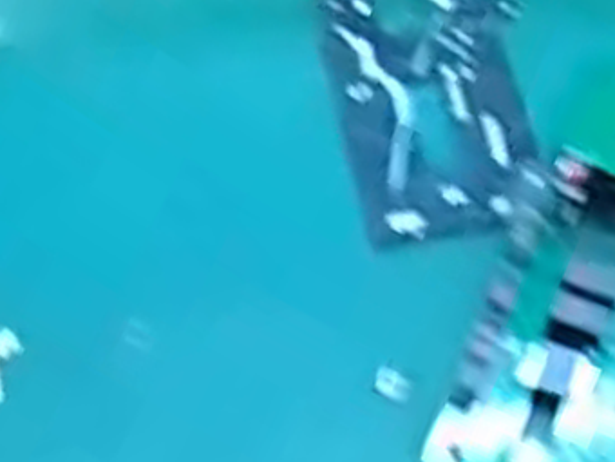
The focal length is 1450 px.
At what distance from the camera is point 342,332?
0.306 metres

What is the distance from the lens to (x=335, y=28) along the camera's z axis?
34.2 cm

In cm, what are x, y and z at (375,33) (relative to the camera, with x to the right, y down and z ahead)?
(1.6, -4.6, 34.2)

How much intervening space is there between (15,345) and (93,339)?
0.016 metres

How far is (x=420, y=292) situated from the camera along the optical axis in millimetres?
311

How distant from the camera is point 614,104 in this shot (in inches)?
12.86

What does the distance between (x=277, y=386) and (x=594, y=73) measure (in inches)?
4.12

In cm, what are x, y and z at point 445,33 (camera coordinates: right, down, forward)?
(3.2, -4.6, 34.3)

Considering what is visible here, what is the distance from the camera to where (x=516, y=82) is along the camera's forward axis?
0.336 metres

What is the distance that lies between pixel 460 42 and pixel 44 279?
0.367 feet

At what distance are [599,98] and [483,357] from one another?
2.82 inches

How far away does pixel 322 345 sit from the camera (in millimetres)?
305

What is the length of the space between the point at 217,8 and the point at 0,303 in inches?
3.56

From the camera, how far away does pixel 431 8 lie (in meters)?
0.347

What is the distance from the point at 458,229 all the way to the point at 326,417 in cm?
5.2

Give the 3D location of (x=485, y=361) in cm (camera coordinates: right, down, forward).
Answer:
(3.6, 2.7, 29.5)

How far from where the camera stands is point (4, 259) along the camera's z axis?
12.37 inches

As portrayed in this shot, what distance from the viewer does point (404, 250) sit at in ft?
1.036
